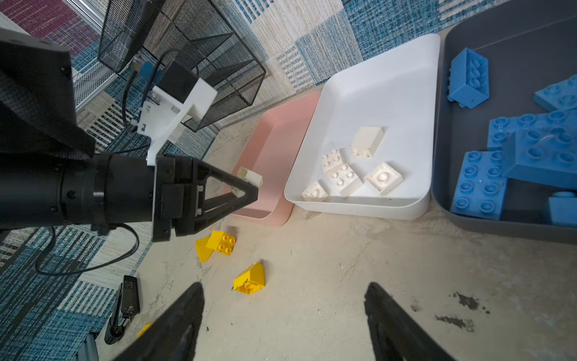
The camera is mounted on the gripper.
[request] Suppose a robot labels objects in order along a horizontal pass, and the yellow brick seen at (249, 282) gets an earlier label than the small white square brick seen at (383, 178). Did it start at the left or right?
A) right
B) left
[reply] B)
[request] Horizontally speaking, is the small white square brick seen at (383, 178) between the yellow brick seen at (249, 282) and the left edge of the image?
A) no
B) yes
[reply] A)
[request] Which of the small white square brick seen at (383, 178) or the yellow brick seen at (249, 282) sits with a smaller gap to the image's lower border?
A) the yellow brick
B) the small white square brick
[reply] A)
